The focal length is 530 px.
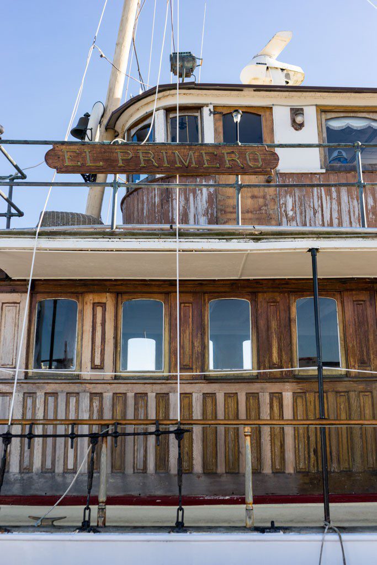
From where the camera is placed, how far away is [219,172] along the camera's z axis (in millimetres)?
6633

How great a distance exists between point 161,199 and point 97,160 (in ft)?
6.58

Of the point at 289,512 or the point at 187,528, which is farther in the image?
the point at 289,512

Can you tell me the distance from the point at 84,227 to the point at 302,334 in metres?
3.55

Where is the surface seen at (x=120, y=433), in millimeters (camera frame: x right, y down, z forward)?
(-684, 1527, 5293)

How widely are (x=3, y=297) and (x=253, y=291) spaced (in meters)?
3.74

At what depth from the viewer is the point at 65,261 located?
7012 mm

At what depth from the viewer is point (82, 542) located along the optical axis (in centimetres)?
489

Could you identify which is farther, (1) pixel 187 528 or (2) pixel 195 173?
(2) pixel 195 173

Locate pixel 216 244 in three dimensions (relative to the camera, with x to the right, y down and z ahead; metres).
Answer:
(0.34, -0.47, 6.38)

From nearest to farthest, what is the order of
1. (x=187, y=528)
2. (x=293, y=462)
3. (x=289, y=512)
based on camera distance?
1. (x=187, y=528)
2. (x=289, y=512)
3. (x=293, y=462)

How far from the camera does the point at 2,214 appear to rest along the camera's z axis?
771 cm

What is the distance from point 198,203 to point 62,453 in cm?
424

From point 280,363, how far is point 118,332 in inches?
96.0

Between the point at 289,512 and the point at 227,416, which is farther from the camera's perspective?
the point at 227,416

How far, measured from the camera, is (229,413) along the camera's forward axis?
749 cm

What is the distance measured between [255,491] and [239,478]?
0.27 m

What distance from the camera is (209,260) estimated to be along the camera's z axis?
6930 mm

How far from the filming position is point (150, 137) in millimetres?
8992

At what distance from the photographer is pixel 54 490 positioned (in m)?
7.27

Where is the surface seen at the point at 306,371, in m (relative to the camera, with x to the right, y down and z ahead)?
(1.72, 1.30, 7.66)

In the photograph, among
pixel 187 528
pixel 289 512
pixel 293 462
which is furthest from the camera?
pixel 293 462

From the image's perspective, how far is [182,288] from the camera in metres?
7.95
